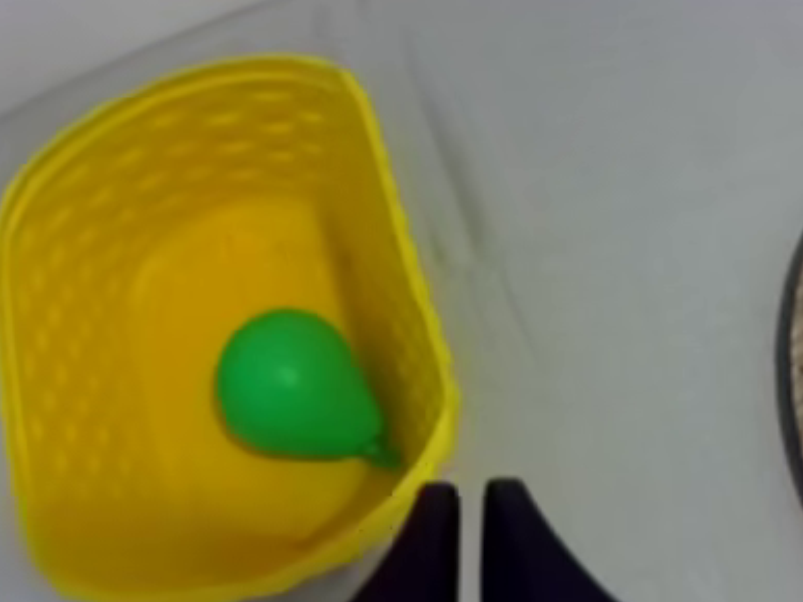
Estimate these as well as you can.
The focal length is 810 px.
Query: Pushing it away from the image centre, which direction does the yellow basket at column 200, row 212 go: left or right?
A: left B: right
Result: A
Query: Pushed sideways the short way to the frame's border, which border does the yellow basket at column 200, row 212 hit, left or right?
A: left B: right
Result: A
